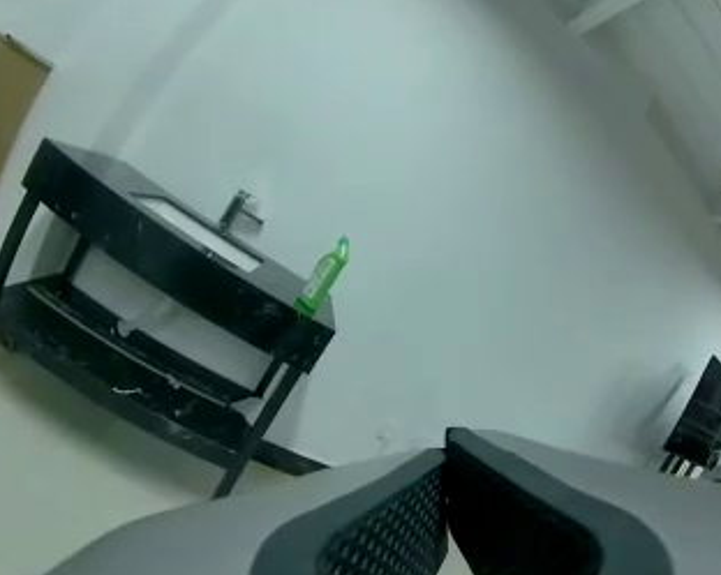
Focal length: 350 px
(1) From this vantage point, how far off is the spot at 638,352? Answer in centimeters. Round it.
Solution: Approximately 173 cm.
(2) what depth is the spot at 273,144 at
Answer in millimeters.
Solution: Approximately 1301 mm.
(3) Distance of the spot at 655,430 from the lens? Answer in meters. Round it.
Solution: Approximately 1.90 m.
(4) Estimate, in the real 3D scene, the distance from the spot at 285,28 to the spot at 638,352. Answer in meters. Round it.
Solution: Approximately 2.57 m.
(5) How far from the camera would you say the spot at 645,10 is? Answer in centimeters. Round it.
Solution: Approximately 104 cm.
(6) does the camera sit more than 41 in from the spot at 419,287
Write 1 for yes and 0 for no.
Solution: 1
